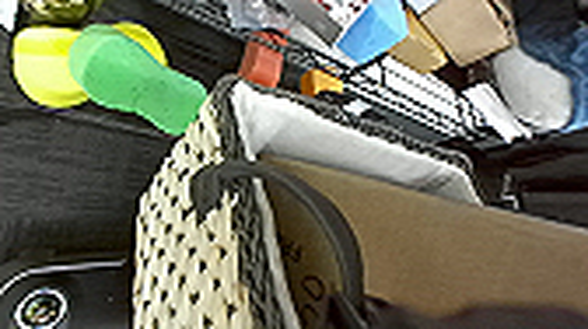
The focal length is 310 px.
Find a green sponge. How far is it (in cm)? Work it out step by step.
Position in the image: (131, 82)
Edges: (118, 107), (149, 56)
Size in the image = √((149 - 118)² + (107 - 56)²) = 60 px
True size ≈ 9.4 cm
Distance = focal length × true size / size in the image = 310 × 9.4 / 60 = 48.6 cm
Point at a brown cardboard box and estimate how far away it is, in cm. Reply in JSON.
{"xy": [467, 26], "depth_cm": 47.7}
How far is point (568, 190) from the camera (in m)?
1.230
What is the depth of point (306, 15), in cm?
31.3
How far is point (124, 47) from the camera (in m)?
0.465
